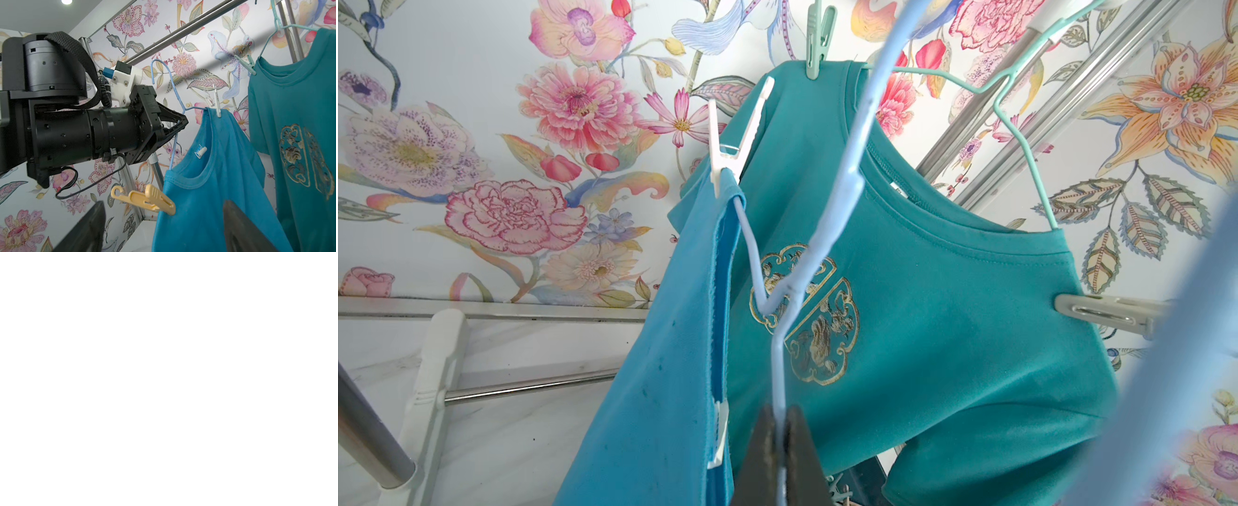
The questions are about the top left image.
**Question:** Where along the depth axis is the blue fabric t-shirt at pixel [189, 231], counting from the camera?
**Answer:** The distance between the lens and the blue fabric t-shirt at pixel [189, 231] is 204 mm.

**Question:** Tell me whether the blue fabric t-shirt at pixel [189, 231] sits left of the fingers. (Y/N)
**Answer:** N

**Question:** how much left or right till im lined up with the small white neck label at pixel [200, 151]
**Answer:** The lateral move that lines the hand up with the small white neck label at pixel [200, 151] is 62 mm to the right.

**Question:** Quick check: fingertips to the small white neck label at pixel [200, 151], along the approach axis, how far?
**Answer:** The approach-axis offset between the TCP and the small white neck label at pixel [200, 151] is 171 mm.

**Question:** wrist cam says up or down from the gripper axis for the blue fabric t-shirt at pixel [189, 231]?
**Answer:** Aiming the end effector at the blue fabric t-shirt at pixel [189, 231] requires, in the camera image, a move down.

